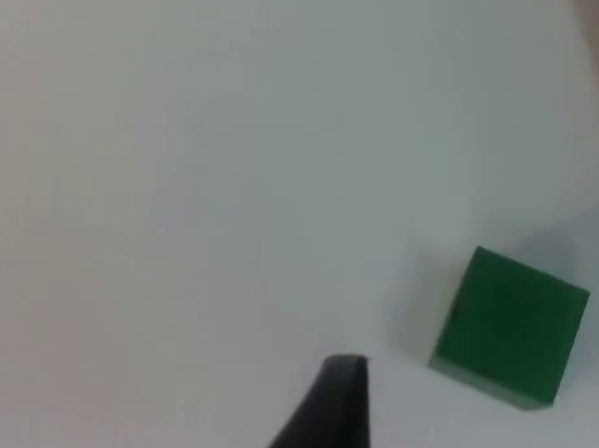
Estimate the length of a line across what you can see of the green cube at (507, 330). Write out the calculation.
Actual span ≈ 4.9 cm
Opposite edges: (452, 308), (570, 355)
Apparent span = √((570 − 452)² + (355 − 308)²) = 127 px
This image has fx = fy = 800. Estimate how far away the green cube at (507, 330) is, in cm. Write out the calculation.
Depth = focal length × actual span / apparent span = 800 × 4.9 / 127 = 30.9 cm
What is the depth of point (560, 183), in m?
0.395
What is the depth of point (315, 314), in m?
0.369
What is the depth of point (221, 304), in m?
0.369
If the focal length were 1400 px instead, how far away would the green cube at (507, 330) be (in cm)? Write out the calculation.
Depth = focal length × actual span / apparent span = 1400 × 4.9 / 127 = 54.0 cm
